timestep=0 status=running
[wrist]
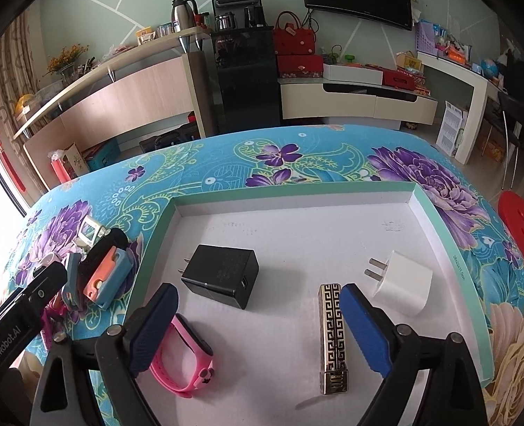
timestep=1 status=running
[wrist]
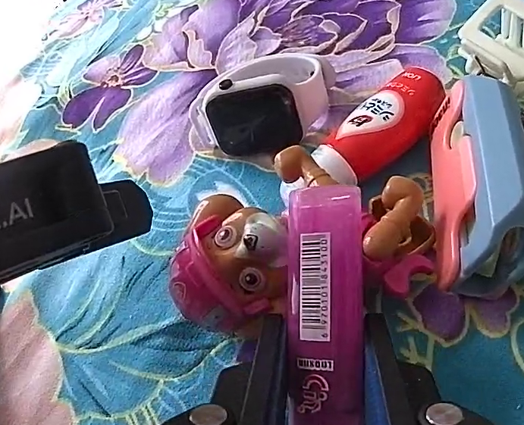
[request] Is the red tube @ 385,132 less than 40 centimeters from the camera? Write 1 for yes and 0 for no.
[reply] 1
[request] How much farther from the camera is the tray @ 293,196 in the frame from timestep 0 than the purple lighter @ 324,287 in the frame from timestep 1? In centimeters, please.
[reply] 11.7
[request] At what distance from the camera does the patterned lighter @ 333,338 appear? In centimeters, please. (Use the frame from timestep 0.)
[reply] 11.6
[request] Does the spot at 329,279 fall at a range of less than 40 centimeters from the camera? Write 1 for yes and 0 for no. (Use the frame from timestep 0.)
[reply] 1
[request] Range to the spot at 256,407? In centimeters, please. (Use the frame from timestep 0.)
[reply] 10.2
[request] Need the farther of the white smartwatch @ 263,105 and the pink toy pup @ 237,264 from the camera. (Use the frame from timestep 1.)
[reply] white smartwatch
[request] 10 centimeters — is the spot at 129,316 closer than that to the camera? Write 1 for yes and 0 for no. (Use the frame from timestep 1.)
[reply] 0
